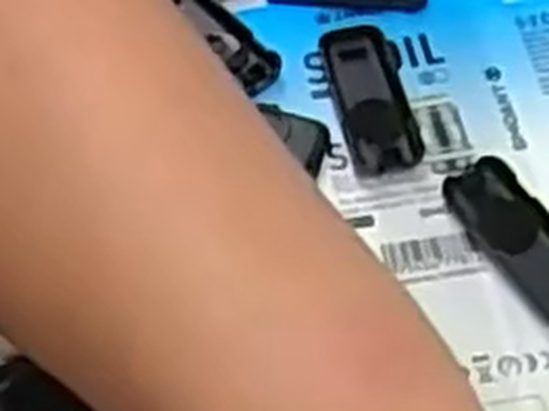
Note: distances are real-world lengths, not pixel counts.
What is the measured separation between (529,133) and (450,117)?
0.80 inches

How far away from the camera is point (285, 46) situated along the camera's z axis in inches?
13.39

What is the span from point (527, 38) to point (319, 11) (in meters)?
0.057

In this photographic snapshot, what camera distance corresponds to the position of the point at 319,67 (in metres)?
0.339

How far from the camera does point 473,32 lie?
347mm

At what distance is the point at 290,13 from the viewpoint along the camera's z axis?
1.142ft

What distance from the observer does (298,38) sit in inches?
13.53

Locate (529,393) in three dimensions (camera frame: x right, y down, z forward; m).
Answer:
(0.057, 0.042, 0.293)

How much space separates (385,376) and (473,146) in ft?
0.384

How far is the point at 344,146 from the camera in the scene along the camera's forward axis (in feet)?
1.067

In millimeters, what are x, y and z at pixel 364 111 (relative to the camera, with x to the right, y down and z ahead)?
(24, -25, 331)

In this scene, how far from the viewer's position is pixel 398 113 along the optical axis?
0.330 m

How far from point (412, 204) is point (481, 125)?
0.030 meters

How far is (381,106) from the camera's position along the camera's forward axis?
332mm

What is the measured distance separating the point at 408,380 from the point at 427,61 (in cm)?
13.9

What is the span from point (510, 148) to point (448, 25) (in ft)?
0.143

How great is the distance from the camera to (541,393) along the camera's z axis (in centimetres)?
29.3

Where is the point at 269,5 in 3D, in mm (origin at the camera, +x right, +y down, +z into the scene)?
(-1, -56, 351)
